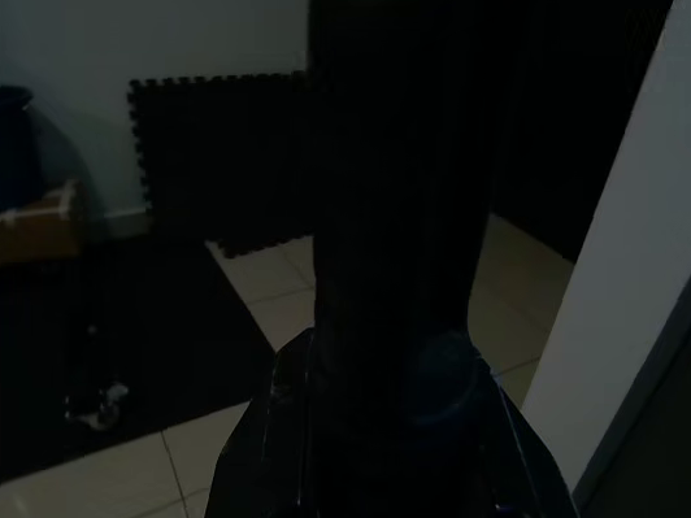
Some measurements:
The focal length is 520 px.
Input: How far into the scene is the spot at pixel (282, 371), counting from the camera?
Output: Around 8.0 centimetres
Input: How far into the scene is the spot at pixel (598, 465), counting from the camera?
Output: Around 80.0 centimetres
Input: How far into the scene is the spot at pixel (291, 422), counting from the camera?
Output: Around 7.1 centimetres
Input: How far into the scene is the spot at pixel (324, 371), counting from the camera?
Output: Around 6.9 centimetres
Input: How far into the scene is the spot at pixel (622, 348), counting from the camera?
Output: Around 70.1 centimetres
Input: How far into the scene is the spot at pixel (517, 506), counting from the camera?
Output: Around 6.1 centimetres
